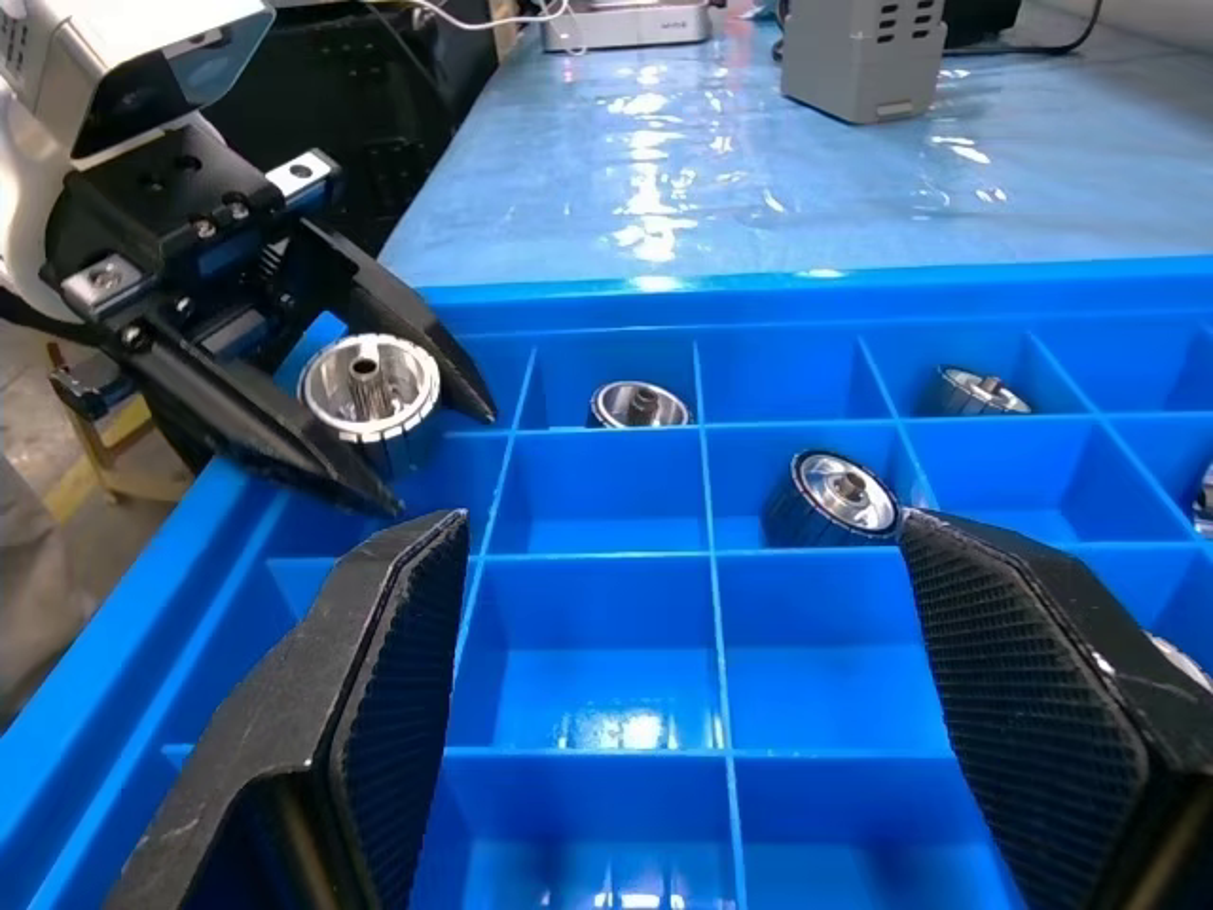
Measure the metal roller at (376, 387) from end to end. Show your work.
Actual size ≈ 3.7 cm
Opposite edges: (329, 345), (433, 439)
Size in pixels = √((433 − 329)² + (439 − 345)²) = 140 px
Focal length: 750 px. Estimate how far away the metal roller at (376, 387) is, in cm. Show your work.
Depth = focal length × actual size ÷ size in pixels = 750 × 3.7 ÷ 140 = 19.8 cm
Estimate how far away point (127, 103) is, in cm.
16.2
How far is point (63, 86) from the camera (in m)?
0.152
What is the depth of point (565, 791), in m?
0.145
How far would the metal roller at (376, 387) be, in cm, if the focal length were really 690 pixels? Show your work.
Depth = focal length × actual size ÷ size in pixels = 690 × 3.7 ÷ 140 = 18.2 cm
